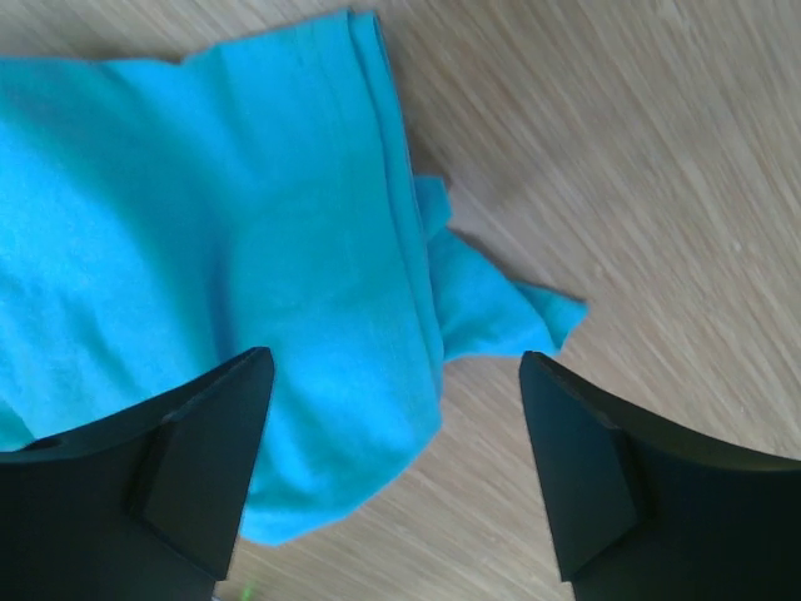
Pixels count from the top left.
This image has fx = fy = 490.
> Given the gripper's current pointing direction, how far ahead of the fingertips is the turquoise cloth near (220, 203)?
around 5.6cm
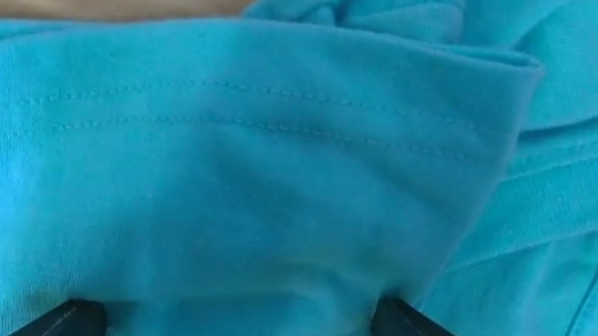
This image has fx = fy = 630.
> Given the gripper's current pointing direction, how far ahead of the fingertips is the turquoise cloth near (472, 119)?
around 2.0cm
